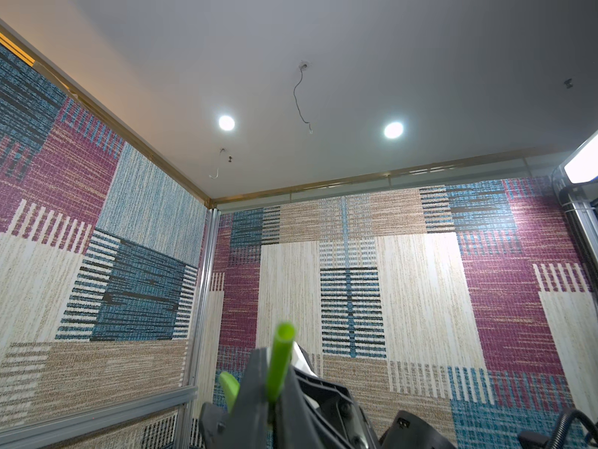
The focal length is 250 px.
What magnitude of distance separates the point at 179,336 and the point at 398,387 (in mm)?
616

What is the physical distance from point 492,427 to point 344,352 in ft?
0.995

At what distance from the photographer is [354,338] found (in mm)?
686

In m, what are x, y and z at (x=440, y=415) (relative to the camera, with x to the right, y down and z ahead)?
(0.301, 0.386, 0.593)

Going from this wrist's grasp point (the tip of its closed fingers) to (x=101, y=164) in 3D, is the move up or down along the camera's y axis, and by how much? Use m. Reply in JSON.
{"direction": "up", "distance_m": 0.174}

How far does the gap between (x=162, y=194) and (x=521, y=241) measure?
36.52 inches

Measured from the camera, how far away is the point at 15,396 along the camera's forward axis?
1.209 ft

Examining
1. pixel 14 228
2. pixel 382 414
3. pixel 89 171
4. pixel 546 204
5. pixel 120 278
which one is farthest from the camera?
pixel 546 204

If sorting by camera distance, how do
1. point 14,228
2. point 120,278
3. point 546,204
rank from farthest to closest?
point 546,204
point 120,278
point 14,228

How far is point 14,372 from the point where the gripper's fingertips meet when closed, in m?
0.560

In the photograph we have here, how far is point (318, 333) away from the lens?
0.715 metres

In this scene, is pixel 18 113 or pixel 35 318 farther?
pixel 35 318

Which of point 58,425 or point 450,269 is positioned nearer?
point 58,425

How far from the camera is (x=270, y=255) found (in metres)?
0.837

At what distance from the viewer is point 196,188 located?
3.439 feet

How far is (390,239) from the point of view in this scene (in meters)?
0.738

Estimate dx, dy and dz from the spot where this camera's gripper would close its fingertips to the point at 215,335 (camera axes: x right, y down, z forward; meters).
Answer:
(-0.268, 0.291, 0.709)

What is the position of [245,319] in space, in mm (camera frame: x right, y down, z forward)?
(-176, 281, 791)

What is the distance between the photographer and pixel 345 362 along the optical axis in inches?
26.59

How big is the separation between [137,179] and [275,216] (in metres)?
0.439

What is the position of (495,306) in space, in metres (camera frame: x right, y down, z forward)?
(0.437, 0.172, 0.627)

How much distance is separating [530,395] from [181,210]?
944 millimetres

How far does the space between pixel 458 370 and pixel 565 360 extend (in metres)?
0.186

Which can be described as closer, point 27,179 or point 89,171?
point 27,179

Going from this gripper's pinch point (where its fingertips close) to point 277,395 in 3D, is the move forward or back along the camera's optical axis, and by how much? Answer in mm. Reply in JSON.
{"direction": "back", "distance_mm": 23}

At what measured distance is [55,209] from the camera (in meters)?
0.421

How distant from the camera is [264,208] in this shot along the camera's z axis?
90.5cm
